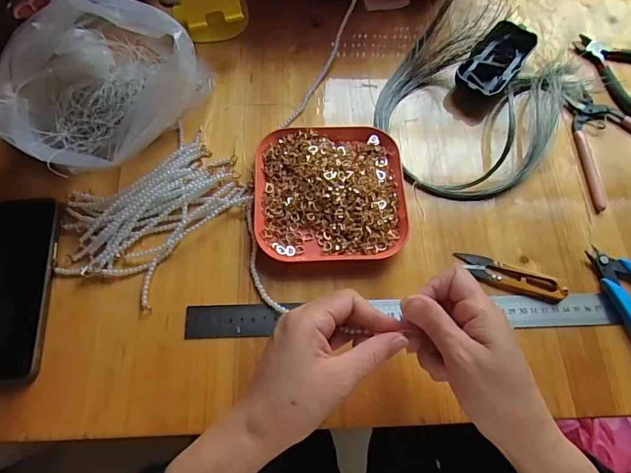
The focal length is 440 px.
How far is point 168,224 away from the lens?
1.366ft

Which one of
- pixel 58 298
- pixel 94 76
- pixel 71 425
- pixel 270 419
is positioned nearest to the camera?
pixel 270 419

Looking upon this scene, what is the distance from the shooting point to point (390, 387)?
0.369m

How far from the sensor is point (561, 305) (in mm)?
400

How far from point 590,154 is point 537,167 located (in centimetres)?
6.5

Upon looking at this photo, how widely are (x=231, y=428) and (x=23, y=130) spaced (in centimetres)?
30.8

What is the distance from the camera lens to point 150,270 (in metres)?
0.397

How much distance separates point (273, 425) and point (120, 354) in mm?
177

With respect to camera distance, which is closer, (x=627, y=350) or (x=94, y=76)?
(x=627, y=350)

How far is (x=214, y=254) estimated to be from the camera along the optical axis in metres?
0.410

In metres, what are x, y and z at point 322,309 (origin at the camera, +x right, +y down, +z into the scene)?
(0.005, 0.049, 0.295)

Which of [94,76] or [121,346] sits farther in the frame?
[94,76]

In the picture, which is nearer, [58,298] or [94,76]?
[58,298]

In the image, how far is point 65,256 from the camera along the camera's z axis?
1.325ft

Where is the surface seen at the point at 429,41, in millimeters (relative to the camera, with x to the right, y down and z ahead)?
(126, -217, 484)

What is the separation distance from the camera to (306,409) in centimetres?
26.9

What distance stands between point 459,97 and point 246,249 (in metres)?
0.287

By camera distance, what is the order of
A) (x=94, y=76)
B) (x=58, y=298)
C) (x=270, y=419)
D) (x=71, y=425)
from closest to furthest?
(x=270, y=419) → (x=71, y=425) → (x=58, y=298) → (x=94, y=76)

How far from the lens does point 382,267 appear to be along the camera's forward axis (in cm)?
40.7

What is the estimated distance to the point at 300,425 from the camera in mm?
268

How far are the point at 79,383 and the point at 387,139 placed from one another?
35.7cm

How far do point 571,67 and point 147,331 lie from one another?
540mm

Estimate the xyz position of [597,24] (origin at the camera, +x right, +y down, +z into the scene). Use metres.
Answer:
(0.351, -0.263, 0.538)
